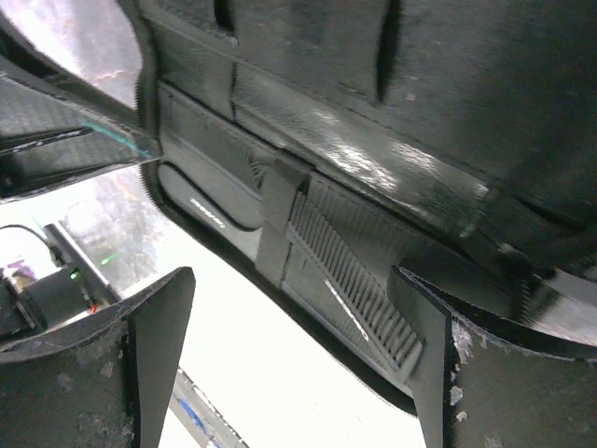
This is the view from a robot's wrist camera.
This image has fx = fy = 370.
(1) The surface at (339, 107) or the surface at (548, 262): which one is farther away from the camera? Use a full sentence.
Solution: Comparing the surface at (548, 262) and the surface at (339, 107), the more distant object is the surface at (339, 107).
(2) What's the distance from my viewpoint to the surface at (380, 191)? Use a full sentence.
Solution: In camera coordinates, the surface at (380, 191) has a depth of 5.5 inches.
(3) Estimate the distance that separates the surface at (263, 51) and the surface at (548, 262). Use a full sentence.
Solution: A straight line from the surface at (263, 51) to the surface at (548, 262) would be 4.7 inches long.
